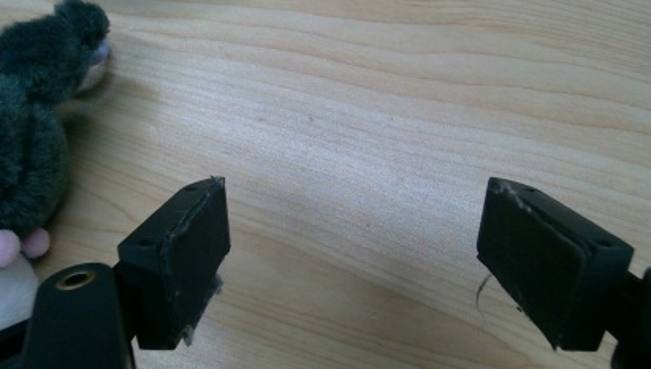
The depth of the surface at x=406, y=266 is 12.6 cm.
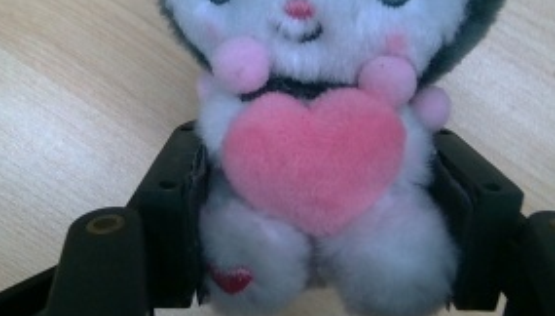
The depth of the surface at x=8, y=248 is 14.7 cm.
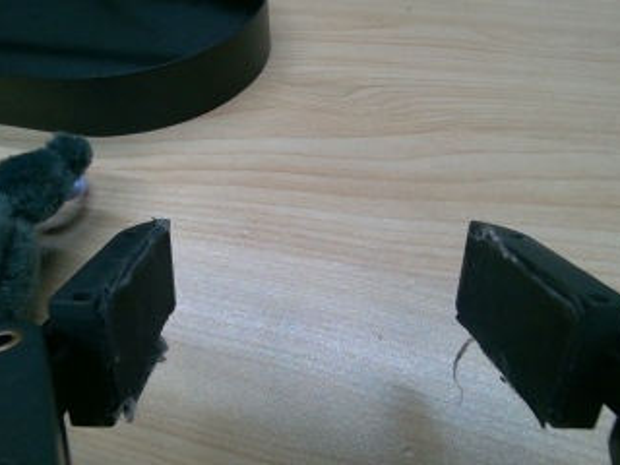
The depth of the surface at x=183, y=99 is 18.6 cm.
